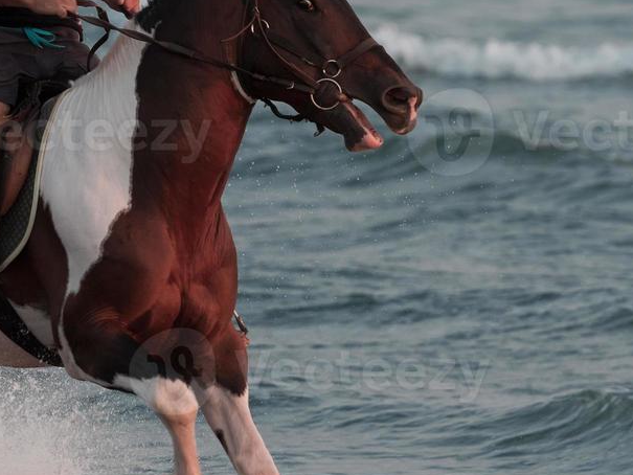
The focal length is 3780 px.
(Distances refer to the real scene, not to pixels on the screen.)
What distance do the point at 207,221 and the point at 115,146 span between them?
15.6 inches

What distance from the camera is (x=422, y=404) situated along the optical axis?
2072cm

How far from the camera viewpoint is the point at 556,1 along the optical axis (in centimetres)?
5883

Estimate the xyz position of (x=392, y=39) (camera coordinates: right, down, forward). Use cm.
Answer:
(105, -271, 5164)

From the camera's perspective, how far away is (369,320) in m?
24.3

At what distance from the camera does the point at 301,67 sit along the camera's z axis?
1214 cm

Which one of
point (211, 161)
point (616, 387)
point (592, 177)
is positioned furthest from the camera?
point (592, 177)

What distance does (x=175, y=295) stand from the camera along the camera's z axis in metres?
12.5

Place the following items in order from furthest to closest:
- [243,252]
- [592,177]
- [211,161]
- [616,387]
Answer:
[592,177] → [243,252] → [616,387] → [211,161]

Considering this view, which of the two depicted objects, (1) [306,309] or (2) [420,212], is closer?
(1) [306,309]

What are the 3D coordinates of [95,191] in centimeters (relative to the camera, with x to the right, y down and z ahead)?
(-73, -15, 1254)

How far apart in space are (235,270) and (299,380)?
869 cm

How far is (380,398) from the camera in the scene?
20938 mm

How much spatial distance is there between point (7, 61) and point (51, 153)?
774 millimetres

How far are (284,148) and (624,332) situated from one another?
11158 millimetres

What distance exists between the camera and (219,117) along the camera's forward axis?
12569mm

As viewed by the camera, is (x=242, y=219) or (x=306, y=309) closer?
(x=306, y=309)

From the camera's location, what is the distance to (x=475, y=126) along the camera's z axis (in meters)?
38.3

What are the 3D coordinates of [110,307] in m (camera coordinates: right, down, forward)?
(-0.68, 0.23, 12.39)

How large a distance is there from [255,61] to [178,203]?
548mm

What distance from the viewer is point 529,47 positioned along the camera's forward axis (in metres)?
49.9

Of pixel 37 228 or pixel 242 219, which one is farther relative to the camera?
pixel 242 219

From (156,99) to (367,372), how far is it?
371 inches
